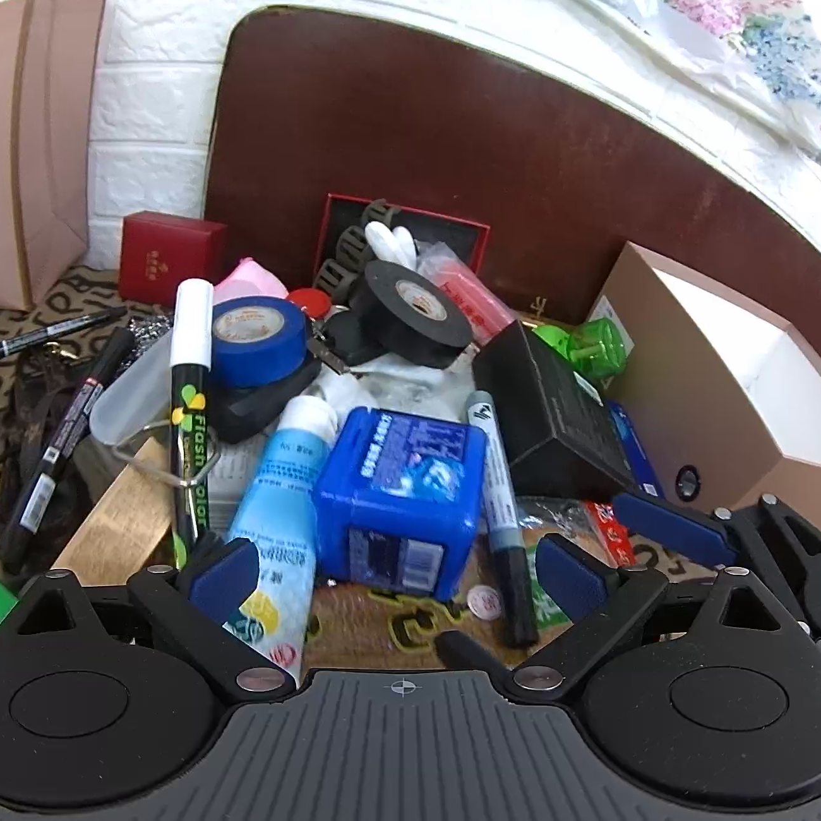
the blue plastic box located at (399, 485) width = 2.2 inches
distance from camera to the black box located at (561, 440) = 8.7 inches
distance between the blue plastic box located at (399, 485) and the black box located at (561, 440) = 4.1 inches
